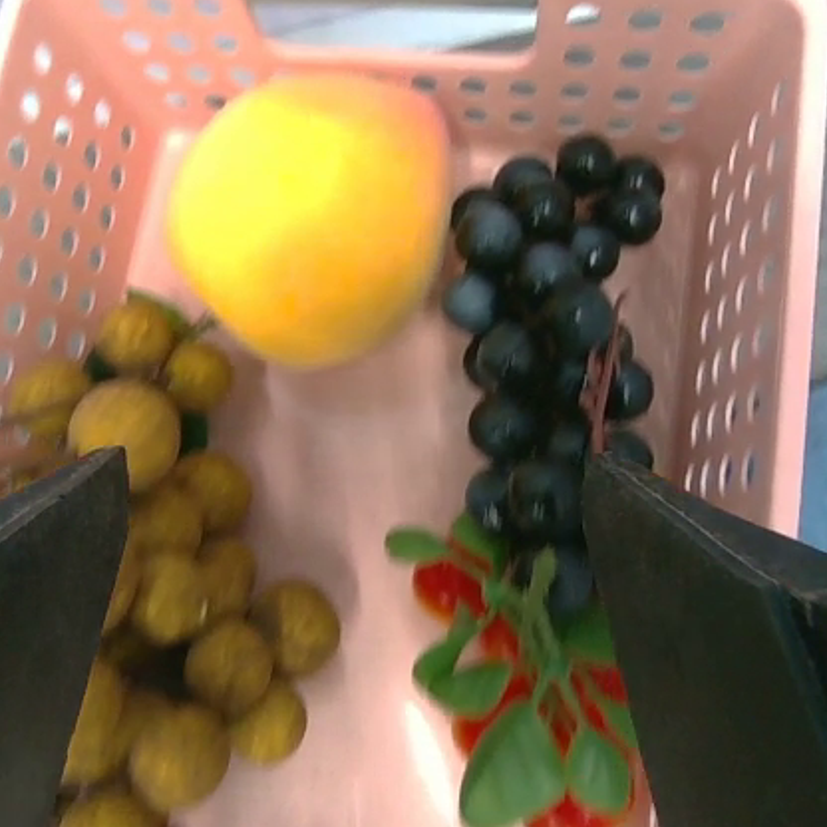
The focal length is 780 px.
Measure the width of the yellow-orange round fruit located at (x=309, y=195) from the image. 2.9 inches, roughly.
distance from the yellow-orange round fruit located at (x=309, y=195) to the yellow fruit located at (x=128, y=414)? Close to 2.7 inches.
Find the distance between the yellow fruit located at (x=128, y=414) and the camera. The yellow fruit located at (x=128, y=414) sits about 7.4 inches away.
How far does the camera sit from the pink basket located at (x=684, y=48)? The pink basket located at (x=684, y=48) sits about 7.6 inches away.
